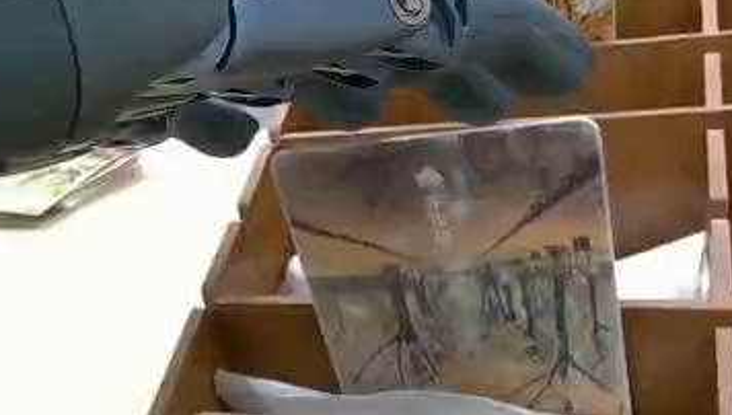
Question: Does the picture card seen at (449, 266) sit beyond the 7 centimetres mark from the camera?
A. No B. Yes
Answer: B

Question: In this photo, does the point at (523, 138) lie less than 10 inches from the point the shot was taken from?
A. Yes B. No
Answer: A

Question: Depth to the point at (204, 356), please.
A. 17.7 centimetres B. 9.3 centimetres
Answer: A

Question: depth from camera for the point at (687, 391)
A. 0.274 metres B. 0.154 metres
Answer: B

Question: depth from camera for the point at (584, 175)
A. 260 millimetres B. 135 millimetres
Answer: B

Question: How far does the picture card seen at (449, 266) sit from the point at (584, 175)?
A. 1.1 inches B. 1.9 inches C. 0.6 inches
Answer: A

